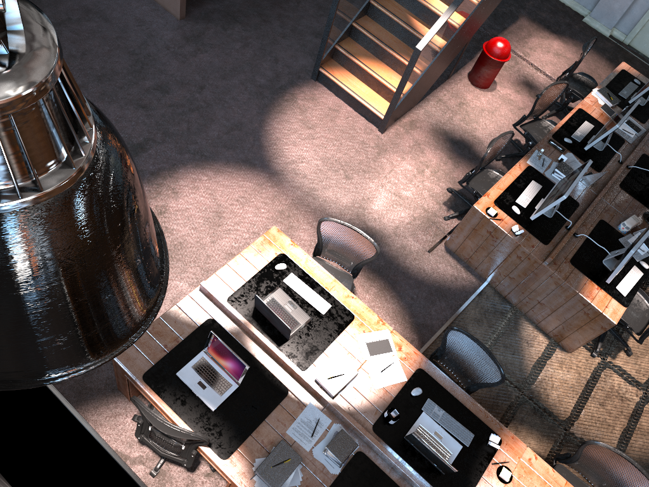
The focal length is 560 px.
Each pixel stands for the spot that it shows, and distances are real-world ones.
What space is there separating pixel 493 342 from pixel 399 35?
12.7ft

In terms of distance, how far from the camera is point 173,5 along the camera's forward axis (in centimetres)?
712

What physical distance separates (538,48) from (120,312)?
30.9 feet

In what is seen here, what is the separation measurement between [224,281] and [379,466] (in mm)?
1846

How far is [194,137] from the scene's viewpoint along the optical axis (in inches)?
246

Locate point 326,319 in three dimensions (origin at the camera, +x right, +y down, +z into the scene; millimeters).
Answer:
(13, 618, 4584)

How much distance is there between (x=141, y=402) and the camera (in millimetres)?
3598

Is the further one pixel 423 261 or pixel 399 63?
pixel 399 63

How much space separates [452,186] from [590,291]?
2056 millimetres

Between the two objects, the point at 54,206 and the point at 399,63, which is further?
the point at 399,63

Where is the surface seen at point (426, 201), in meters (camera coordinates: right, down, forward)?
(1.19, -0.49, 6.56)

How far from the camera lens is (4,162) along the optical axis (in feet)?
2.06

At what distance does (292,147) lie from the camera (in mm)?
6508

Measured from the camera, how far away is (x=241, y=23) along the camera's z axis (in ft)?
24.6

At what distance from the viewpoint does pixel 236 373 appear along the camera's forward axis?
159 inches

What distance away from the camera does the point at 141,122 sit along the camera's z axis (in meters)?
6.17

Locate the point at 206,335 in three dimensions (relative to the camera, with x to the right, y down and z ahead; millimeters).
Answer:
(-896, 699, 4261)

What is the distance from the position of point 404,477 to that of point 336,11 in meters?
4.94

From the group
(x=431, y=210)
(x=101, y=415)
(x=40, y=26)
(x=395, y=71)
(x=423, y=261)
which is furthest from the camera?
(x=395, y=71)

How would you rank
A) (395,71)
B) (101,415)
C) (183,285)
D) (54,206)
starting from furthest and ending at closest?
(395,71)
(183,285)
(101,415)
(54,206)

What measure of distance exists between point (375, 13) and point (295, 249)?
3.74 metres

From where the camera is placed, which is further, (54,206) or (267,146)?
(267,146)

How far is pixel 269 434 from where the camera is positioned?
13.1 feet
